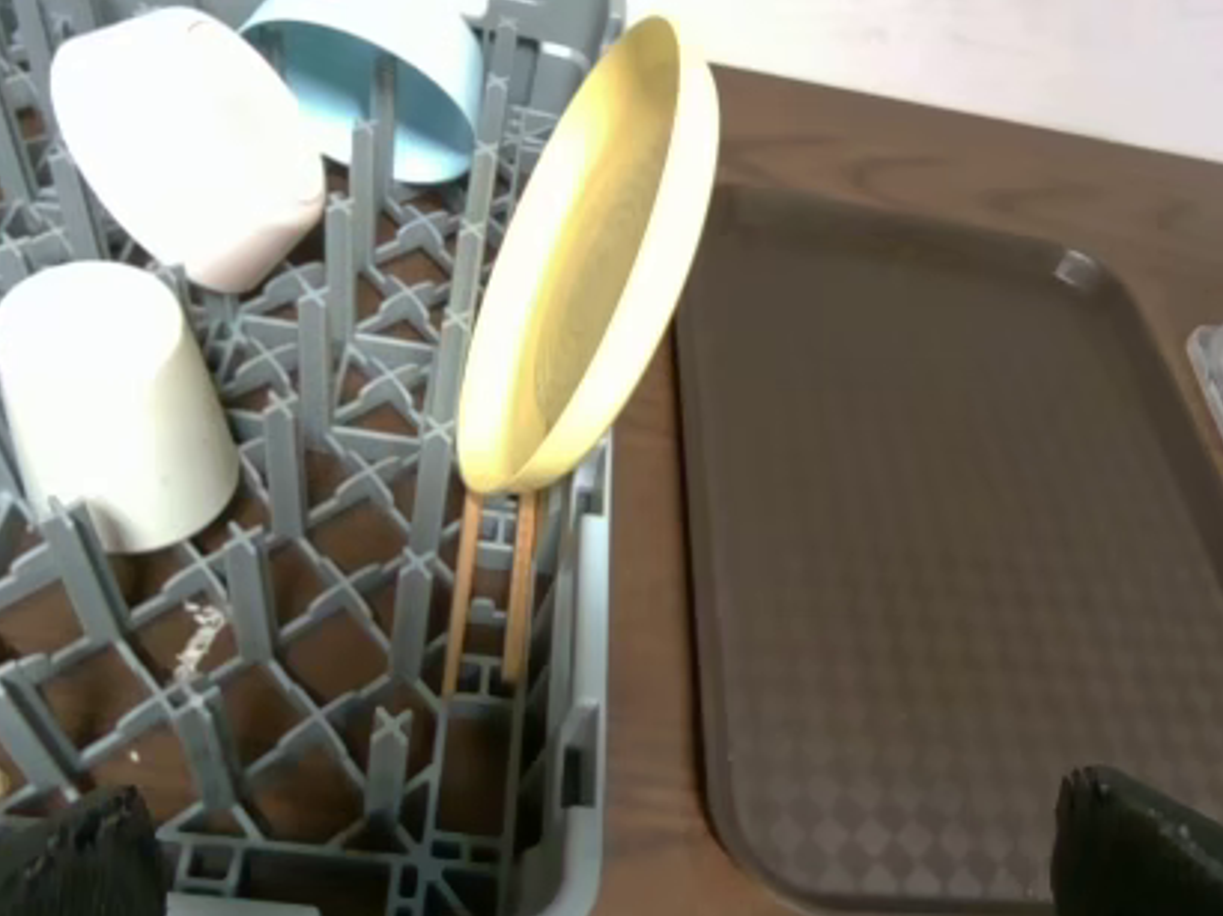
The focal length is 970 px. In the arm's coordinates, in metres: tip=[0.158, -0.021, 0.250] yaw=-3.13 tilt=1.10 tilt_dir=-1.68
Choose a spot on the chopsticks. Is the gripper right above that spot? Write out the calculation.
Chopsticks: at (520, 595)
Where the gripper would land: below the image
Error right in the image ~ 0.027 m
Error up in the image ~ 0.166 m
Image right, in the arm's axes = (cos(yaw), sin(yaw)) = (cos(-3.13), sin(-3.13)) = (-1.000, -0.012)
Image up, in the arm's axes = (-sin(yaw), cos(yaw)) = (0.012, -1.000)
Move = error right * image right + error up * image up = 0.027 * (-1.000, -0.012) + 0.166 * (0.012, -1.000) = (-0.025, -0.166) m
New position = tip + move = (0.158, -0.021) + (-0.025, -0.166) = (0.133, -0.187) m
Length of the move = sqrt((-0.025)**2 + (-0.166)**2) = 0.168 m
Lined up (within 0.02 m)? 0.168 >= 0.02, so no
